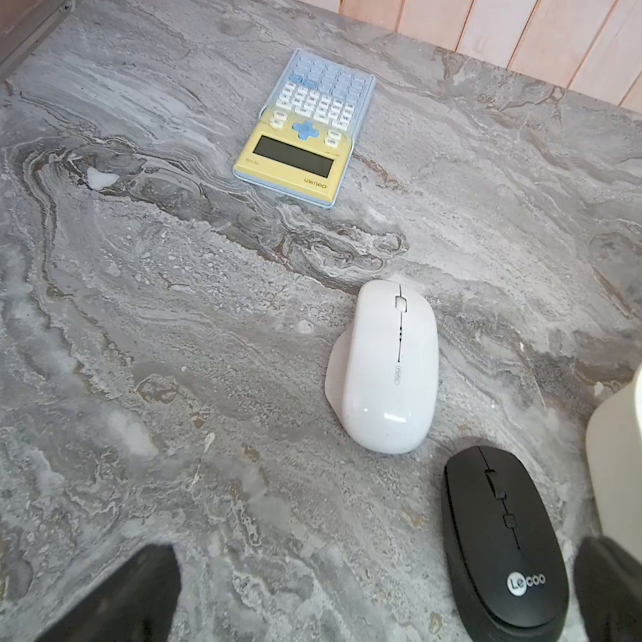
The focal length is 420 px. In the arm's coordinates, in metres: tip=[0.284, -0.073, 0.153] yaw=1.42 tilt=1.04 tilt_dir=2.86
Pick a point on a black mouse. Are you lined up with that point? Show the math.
Black mouse: pixel (502, 546)
Spot straight below the gripper: (314, 578)
Gap right in the image ~ 0.090 m
Gap up in the image ~ 0.013 m
Image right, in the arm's axes = (cos(yaw), sin(yaw)) = (cos(1.42), sin(1.42)) = (0.150, 0.989)
Image up, in the arm's axes = (-sin(yaw), cos(yaw)) = (-0.989, 0.150)
Move = gap right * image right + gap up * image up = 0.090 * (0.150, 0.989) + 0.013 * (-0.989, 0.150) = (0.001, 0.091) m
New position = tip + move = (0.284, -0.073) + (0.001, 0.091) = (0.285, 0.018) m
Length of the move = sqrt(0.001**2 + 0.091**2) = 0.091 m
Lined up (within 0.02 m)? 0.091 >= 0.02, so no
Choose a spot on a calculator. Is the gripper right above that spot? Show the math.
Calculator: pixel (296, 152)
Spot straight below the gripper: (314, 578)
Gap right in the image ~ -0.037 m
Gap up in the image ~ 0.271 m
Image right, in the arm's axes = (cos(yaw), sin(yaw)) = (cos(1.42), sin(1.42)) = (0.150, 0.989)
Image up, in the arm's axes = (-sin(yaw), cos(yaw)) = (-0.989, 0.150)
Move = gap right * image right + gap up * image up = -0.037 * (0.150, 0.989) + 0.271 * (-0.989, 0.150) = (-0.274, 0.004) m
New position = tip + move = (0.284, -0.073) + (-0.274, 0.004) = (0.010, -0.069) m
Length of the move = sqrt((-0.274)**2 + 0.004**2) = 0.274 m
Lined up (within 0.02 m)? 0.274 >= 0.02, so no
